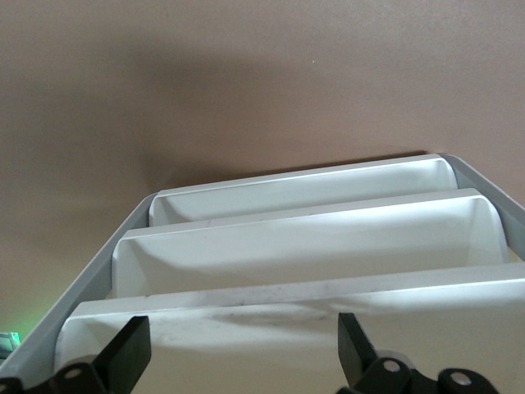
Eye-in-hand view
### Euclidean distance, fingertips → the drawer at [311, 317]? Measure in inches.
1.3 inches

